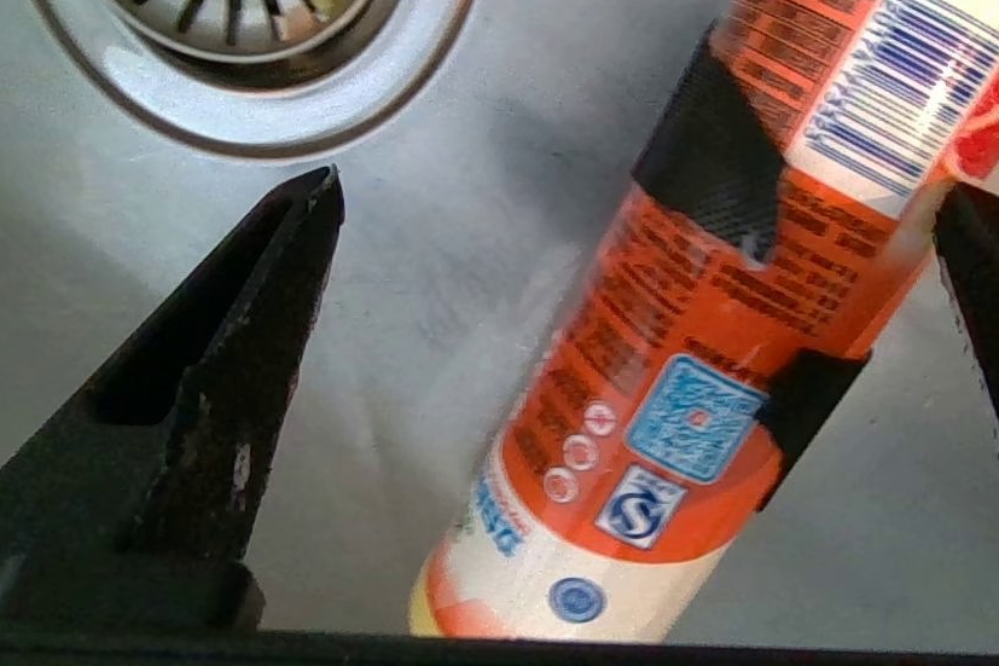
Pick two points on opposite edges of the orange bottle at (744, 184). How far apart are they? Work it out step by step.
Actual size ≈ 5.0 cm
Edge pixels: (656, 126), (906, 293)
Size in the image = √((906 − 656)² + (293 − 126)²) = 301 px
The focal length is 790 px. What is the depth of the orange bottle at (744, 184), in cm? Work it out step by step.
Distance from the camera = focal length × actual size ÷ size in the image = 790 × 5.0 ÷ 301 = 13.1 cm
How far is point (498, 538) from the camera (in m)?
0.154
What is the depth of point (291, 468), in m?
0.212
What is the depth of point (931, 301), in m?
0.176
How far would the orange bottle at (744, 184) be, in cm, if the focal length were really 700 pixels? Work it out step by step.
Distance from the camera = focal length × actual size ÷ size in the image = 700 × 5.0 ÷ 301 = 11.6 cm
